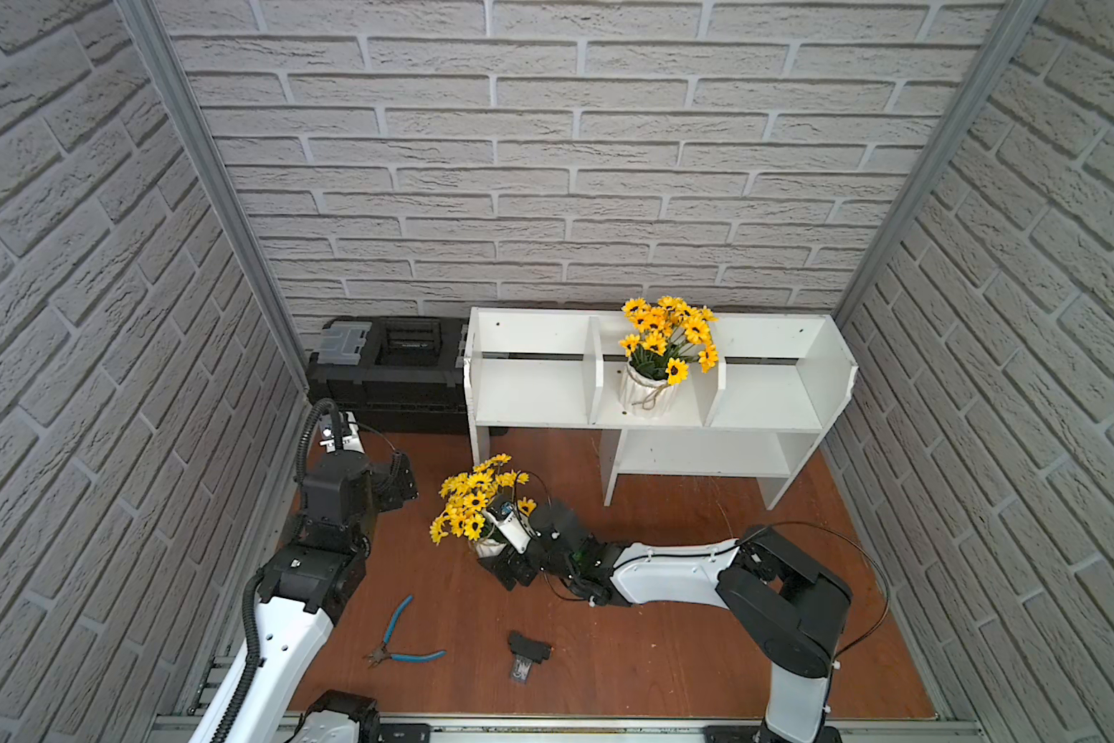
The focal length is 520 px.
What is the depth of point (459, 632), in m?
0.87
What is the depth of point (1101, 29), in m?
0.61
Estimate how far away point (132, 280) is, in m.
0.72
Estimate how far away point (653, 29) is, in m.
0.73
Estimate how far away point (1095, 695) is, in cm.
62.2
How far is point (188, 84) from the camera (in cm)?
78.6
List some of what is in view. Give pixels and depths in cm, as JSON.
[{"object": "white wooden shelf unit", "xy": [776, 381], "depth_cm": 90.2}, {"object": "black plastic toolbox", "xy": [378, 374], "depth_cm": 101.6}, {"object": "small black gadget", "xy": [526, 654], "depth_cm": 83.5}, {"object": "blue handled pliers", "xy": [383, 655], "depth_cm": 84.0}]
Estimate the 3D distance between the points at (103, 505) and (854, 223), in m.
1.28
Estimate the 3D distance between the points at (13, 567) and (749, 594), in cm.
76.2
